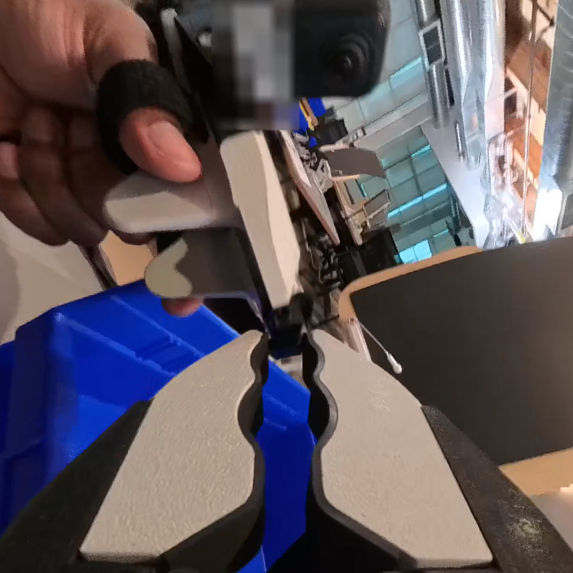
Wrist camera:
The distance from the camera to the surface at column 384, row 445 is 3.1 inches.
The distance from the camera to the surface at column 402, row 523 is 2.5 inches.
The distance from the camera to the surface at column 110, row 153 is 6.0 inches.
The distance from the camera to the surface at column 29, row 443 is 6.1 inches.
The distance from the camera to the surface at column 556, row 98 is 140.1 inches.
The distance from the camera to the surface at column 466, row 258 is 23.4 inches.
